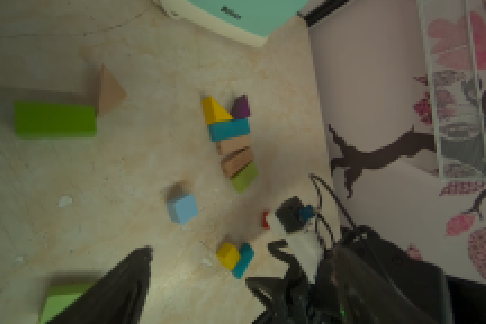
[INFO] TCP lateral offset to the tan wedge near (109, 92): 150 millimetres to the left
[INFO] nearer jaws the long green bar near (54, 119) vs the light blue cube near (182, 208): the light blue cube
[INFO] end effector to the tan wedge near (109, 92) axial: 168 millimetres
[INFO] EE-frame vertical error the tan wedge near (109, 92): 42 millimetres up
